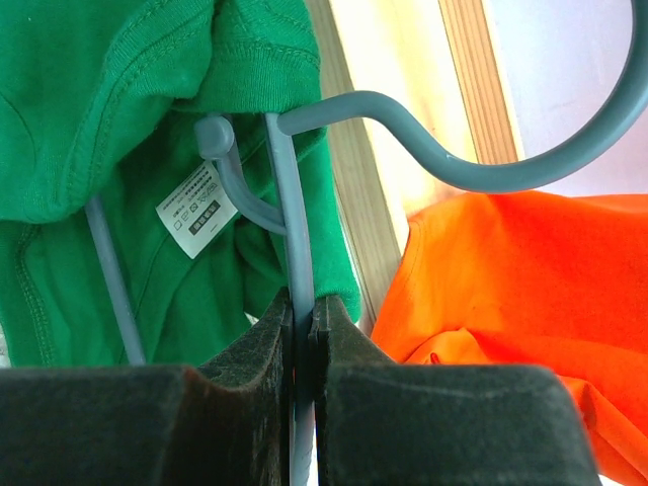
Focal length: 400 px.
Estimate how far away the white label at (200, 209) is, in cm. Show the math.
True span ≈ 2.7 cm
Edge pixels: (178, 186), (220, 230)
Span in pixels = √((220 − 178)² + (230 − 186)²) = 61 px
Distance from the camera = focal length × true span / span in pixels = 400 × 2.7 / 61 = 17.7 cm
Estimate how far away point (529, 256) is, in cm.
38.1
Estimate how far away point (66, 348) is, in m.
0.18
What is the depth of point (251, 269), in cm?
18.3
